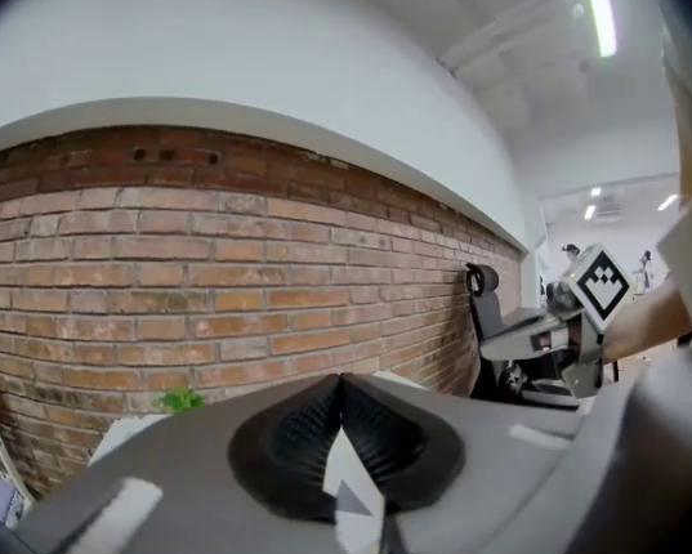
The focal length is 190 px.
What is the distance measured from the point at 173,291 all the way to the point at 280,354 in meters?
0.294

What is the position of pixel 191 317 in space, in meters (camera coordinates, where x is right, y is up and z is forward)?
(-0.339, -0.089, 0.346)

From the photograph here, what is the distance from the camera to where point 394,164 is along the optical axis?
0.547 meters

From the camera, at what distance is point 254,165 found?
0.435 metres

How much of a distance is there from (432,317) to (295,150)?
0.813 meters

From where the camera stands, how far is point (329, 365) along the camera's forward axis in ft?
1.714

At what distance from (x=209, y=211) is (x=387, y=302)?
23.11 inches

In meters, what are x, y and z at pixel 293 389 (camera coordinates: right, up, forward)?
(-0.025, -0.056, 0.085)

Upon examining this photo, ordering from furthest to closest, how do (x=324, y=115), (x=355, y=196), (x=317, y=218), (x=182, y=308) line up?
(x=355, y=196), (x=317, y=218), (x=324, y=115), (x=182, y=308)

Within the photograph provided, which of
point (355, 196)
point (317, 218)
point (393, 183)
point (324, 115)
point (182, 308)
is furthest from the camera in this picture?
point (393, 183)

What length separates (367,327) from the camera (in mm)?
604

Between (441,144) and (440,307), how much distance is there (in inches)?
28.13

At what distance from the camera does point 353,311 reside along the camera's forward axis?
0.578 meters

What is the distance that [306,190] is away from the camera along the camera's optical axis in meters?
0.513

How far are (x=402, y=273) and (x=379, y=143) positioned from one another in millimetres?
442

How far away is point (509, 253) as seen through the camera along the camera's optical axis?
1.646 metres

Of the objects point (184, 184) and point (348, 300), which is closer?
point (184, 184)

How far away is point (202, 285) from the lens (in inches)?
14.36

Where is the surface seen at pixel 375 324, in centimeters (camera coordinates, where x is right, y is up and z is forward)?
(9.8, -15.4, 62.2)

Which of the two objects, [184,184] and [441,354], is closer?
[184,184]

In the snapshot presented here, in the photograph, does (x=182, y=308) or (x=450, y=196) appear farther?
(x=450, y=196)

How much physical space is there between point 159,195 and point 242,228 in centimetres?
22.1

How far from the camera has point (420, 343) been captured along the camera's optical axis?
750 millimetres
